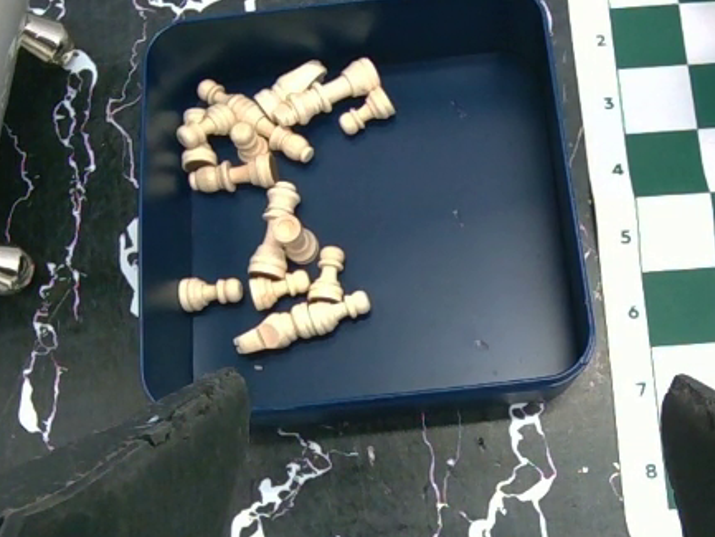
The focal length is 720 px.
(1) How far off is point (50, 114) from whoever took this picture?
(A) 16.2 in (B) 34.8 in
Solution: (A)
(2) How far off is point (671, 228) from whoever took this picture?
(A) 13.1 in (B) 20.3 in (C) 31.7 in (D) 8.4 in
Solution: (A)
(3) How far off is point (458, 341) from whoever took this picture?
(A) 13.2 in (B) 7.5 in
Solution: (A)
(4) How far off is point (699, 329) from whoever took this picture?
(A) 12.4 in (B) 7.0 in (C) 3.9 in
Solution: (A)
